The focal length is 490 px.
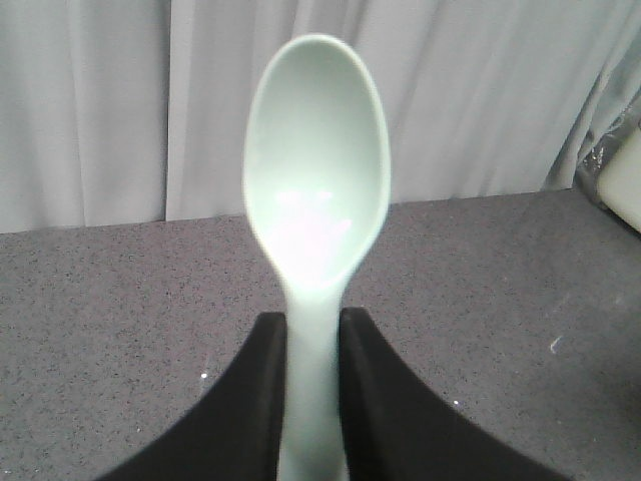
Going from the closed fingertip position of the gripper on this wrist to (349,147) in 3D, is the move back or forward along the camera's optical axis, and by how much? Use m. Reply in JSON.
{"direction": "forward", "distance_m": 0.022}

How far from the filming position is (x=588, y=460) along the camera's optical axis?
55.8 centimetres

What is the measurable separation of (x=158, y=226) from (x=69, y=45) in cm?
27.6

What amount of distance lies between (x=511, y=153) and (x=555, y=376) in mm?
415

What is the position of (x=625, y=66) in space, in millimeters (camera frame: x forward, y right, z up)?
(869, 546, 268)

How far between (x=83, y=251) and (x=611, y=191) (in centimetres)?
90.5

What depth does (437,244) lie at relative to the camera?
0.809 meters

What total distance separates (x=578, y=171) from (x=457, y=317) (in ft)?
1.655

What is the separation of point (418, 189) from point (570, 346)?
1.113ft

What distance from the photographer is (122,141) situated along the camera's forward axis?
630 mm

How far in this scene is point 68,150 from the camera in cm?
62.0

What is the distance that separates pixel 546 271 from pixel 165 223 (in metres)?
0.600

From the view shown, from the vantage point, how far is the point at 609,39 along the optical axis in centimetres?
78.0

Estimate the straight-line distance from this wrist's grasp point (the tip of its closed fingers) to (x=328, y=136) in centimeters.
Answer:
6.1

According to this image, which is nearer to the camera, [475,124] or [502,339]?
[502,339]

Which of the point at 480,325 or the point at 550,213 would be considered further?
the point at 550,213

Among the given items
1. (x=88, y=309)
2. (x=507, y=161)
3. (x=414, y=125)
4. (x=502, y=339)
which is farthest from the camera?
(x=507, y=161)

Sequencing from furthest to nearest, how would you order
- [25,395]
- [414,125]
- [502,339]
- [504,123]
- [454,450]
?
1. [504,123]
2. [414,125]
3. [502,339]
4. [25,395]
5. [454,450]

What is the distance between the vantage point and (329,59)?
133 millimetres

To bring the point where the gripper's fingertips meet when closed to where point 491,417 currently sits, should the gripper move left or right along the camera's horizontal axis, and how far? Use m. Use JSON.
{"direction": "right", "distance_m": 0.209}

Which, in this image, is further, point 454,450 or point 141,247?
point 141,247

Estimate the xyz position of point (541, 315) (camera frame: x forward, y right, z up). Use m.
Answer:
(0.725, 0.334, -0.136)

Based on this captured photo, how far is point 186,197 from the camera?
71.5 cm

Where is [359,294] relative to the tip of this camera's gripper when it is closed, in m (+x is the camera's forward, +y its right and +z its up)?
(0.574, 0.068, -0.073)

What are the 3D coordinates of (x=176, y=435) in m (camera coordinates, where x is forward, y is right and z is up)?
(0.069, -0.018, -0.030)

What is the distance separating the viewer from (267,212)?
13.7cm

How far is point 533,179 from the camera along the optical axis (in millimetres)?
956
